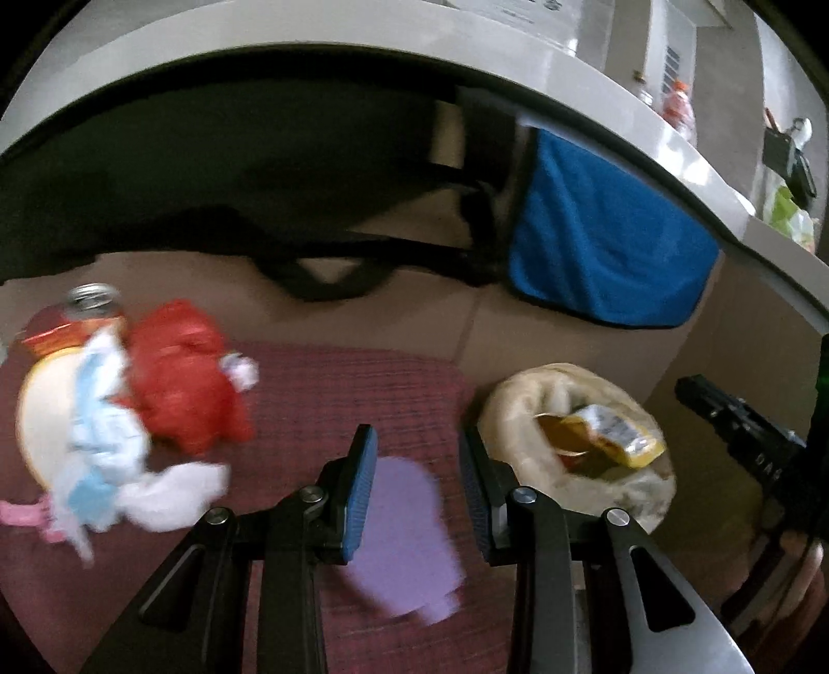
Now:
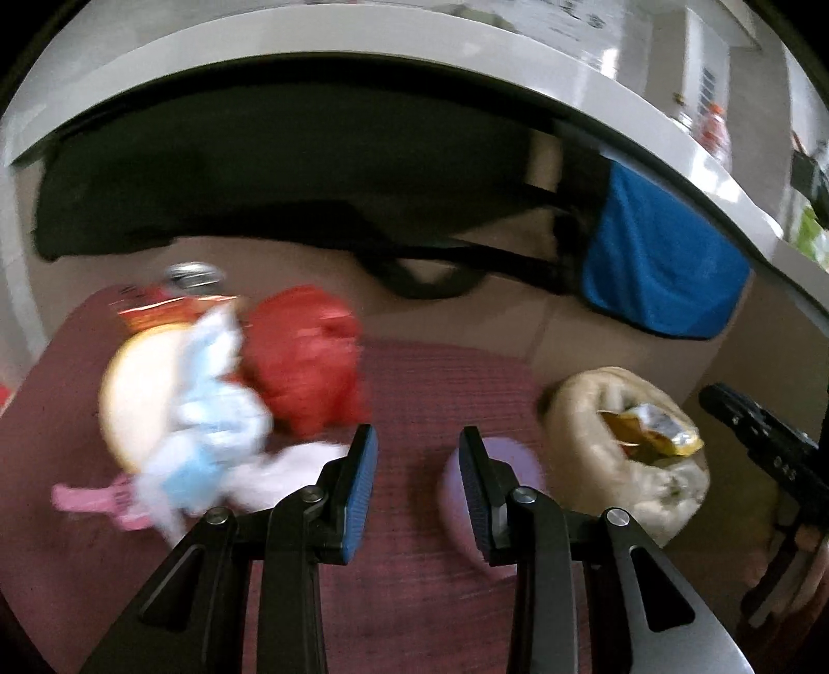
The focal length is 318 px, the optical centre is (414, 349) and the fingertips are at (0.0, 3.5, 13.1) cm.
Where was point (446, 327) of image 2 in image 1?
[357, 329]
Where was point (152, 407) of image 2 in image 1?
[54, 428]
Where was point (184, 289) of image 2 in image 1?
[82, 311]
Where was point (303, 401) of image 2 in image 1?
[176, 420]
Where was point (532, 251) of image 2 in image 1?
[442, 238]
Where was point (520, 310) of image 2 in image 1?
[439, 306]
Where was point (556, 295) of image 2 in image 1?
[476, 287]
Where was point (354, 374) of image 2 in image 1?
[228, 390]
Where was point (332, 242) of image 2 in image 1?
[228, 248]
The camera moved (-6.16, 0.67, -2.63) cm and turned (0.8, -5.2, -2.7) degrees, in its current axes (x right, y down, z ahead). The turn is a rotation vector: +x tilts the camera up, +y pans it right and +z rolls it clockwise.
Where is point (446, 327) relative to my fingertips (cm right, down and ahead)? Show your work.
Match in image 1: (357, 329)
Lens distortion: small
Without the rotation = (357, 329) rotated by (-0.8, 5.2, 2.7) degrees = (387, 332)
Shift in x = 387 - 446 = -59 px
Pixels from centre = 387 - 414 = -27 px
Depth = (focal length · move right - pixels from centre · move ahead) / shift = (318 · (-6.16) - (-27) · (-2.63)) / (-59) = (-1958.88 - 71.01) / (-59) = -2029.89 / (-59) = 34.4 cm
Right of the camera = (x - centre x) · depth / focal length = (446 - 414) · 34.4 / 318 = 3.5 cm
Down from the camera = (y - centre y) · depth / focal length = (327 - 349) · 34.4 / 318 = -2.4 cm
From the fingertips = (right, down, depth) - fingertips = (3.5, -2.4, 34.4) - (0.0, 3.5, 13.1) = (3.5, -5.9, 21.3) cm
If I closed now, would that point be between the fingertips? no
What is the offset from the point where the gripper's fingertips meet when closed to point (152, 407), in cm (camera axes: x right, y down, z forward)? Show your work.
Match in image 1: (54, 428)
Lens distortion: too large to triangulate
Depth ≈ 12.5 cm
Right of the camera ≈ -14.1 cm
Down from the camera ≈ 3.1 cm
From the fingertips = (right, down, depth) - fingertips = (-14.1, 3.1, 12.5) - (0.0, 3.5, 13.1) = (-14.1, -0.4, -0.6) cm
If I closed now, would that point be between the fingertips? no
